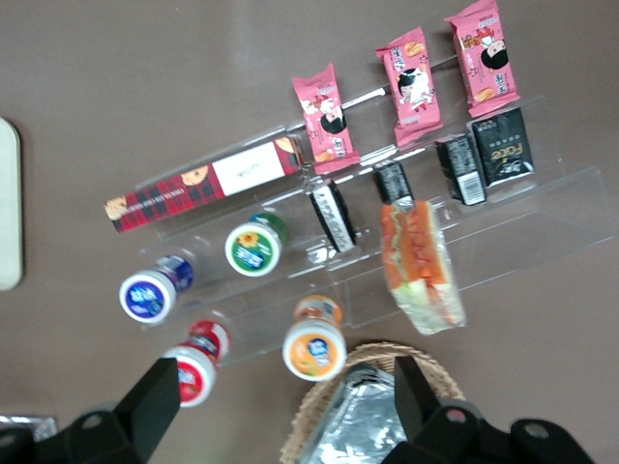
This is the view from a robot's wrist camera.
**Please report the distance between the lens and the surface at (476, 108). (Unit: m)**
0.445 m

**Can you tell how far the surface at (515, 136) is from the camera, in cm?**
39.0 cm

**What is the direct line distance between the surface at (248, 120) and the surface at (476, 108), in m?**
0.296 m

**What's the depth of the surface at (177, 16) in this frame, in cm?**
49.6 cm

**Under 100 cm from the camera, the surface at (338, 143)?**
yep

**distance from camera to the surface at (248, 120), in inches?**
20.4 in

